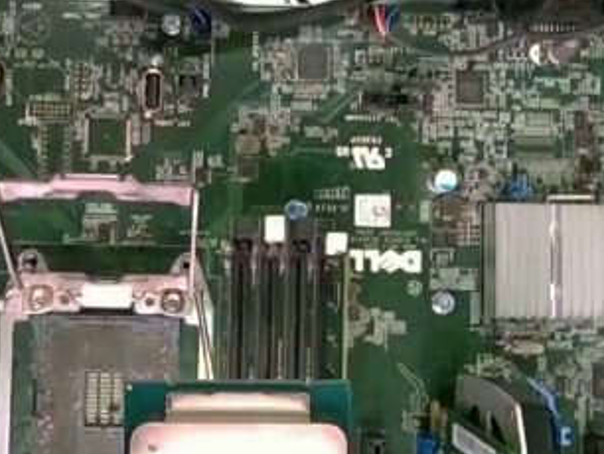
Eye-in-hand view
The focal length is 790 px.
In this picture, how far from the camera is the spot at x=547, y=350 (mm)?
302 millimeters
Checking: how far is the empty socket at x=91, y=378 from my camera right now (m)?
0.273 meters
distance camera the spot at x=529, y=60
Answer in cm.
29.9 centimeters
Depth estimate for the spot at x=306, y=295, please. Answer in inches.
11.1 inches
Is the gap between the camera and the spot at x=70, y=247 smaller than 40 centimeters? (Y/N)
Y
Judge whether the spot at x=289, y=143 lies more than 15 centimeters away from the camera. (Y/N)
Y
